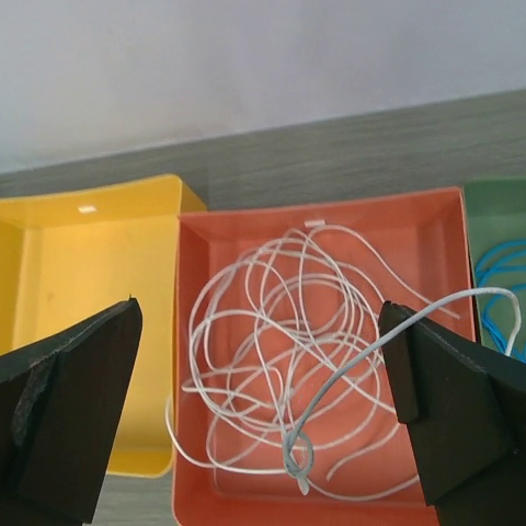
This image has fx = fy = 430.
Does the yellow bin @ <53, 258> have to move left or right to be centred horizontally in the picture?
right
moving the gripper 7.2 cm forward: do the fingertips end up past the yellow bin @ <53, 258>?
No.
